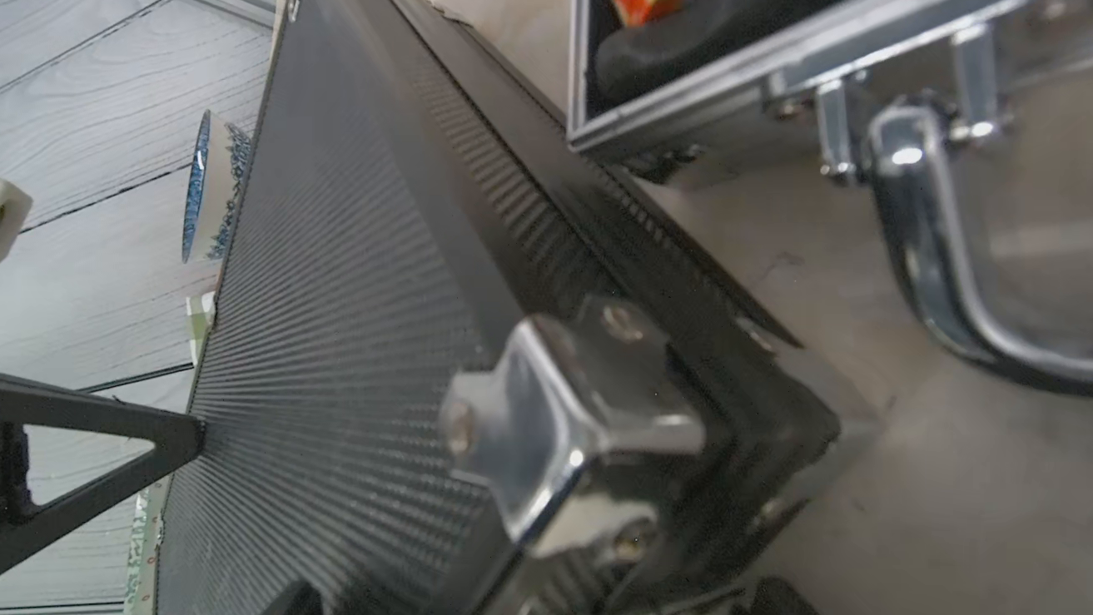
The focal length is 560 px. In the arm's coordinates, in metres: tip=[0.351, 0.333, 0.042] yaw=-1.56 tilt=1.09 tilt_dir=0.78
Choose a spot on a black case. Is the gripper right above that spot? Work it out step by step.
Black case: at (429, 223)
Where the gripper would land: (548, 580)
Offset right in the picture ≈ 0.005 m, after correcting for the viewing angle (in raw pixels, the point is left of the landing spot)
Offset up in the picture ≈ 0.053 m
Picture right, in the arm's axes = (cos(yaw), sin(yaw)) = (cos(-1.56), sin(-1.56)) = (0.011, -1.000)
Picture up, in the arm's axes = (-sin(yaw), cos(yaw)) = (1.000, 0.011)
Move = offset right × picture right + offset up × picture up = 0.005 × (0.011, -1.000) + 0.053 × (1.000, 0.011) = (0.053, -0.004) m
Target = tip + move = (0.351, 0.333) + (0.053, -0.004) = (0.404, 0.329) m
Length of the move = √(0.053² + (-0.004)²) = 0.053 m
Lined up (within 0.02 m)? 0.053 ≥ 0.02, so no
